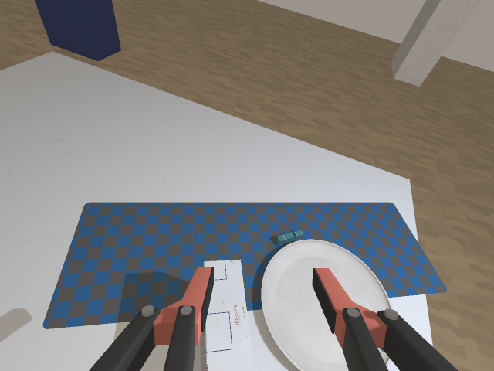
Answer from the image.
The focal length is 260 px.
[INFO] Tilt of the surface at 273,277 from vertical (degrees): 70
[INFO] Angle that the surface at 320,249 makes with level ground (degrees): 24
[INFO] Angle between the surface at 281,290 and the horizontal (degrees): 0
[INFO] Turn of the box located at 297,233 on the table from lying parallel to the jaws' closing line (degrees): 22
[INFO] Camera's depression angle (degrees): 47
